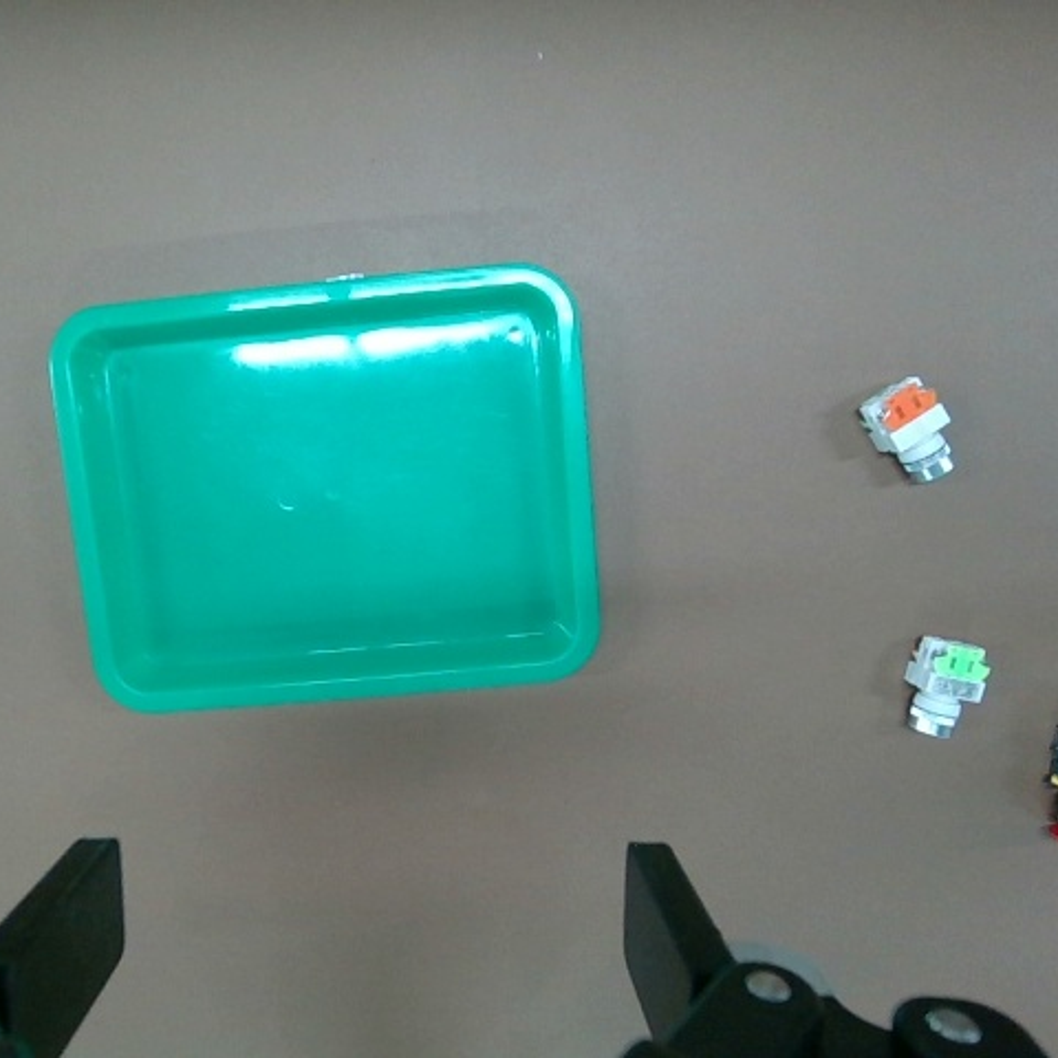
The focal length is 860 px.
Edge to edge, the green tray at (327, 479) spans 33 centimeters.
